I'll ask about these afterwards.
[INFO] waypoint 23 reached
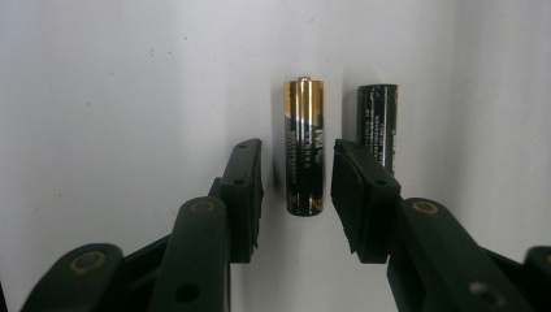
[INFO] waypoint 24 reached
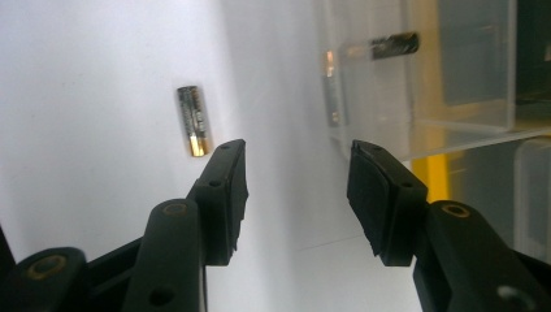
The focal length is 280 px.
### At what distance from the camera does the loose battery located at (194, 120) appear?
196 mm.

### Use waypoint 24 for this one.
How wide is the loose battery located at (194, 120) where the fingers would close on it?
14 mm.

